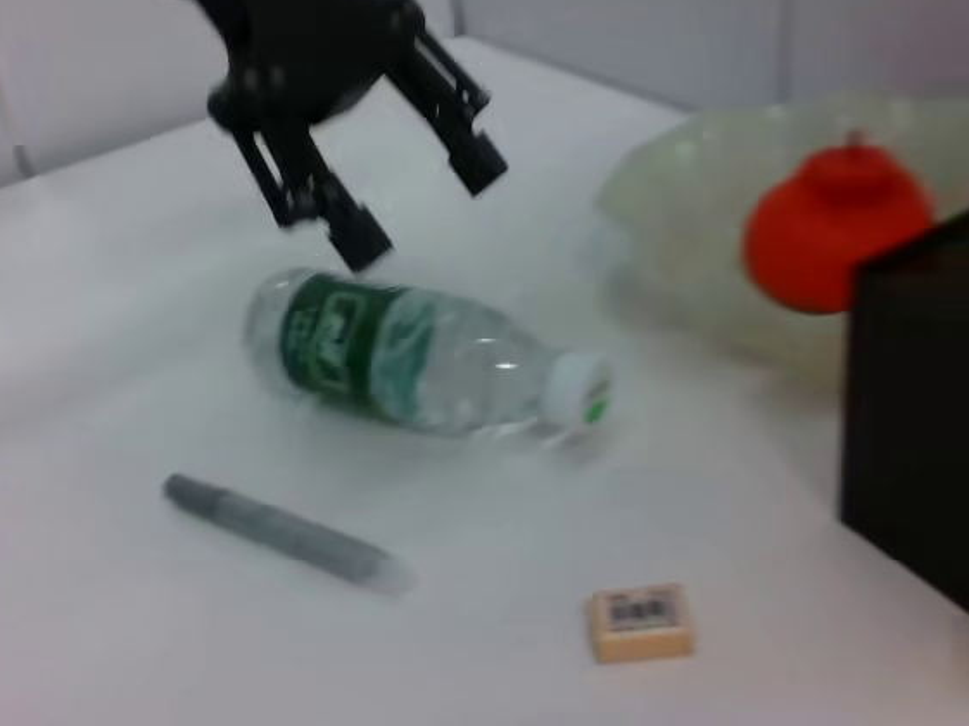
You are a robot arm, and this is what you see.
Determine the physical width of the bottle at (429, 362). (Unit: inches)
2.4

Determine the physical width of the eraser at (643, 623). (Unit: inches)
0.9

Estimate the actual length of the eraser at (643, 623). (Unit: inches)
1.3

